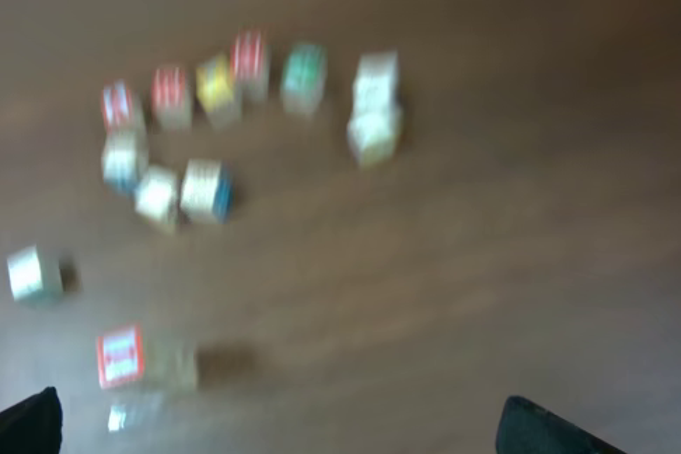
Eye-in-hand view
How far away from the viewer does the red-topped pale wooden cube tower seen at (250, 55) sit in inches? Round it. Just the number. 17
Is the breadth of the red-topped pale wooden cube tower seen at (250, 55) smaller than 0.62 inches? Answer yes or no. no
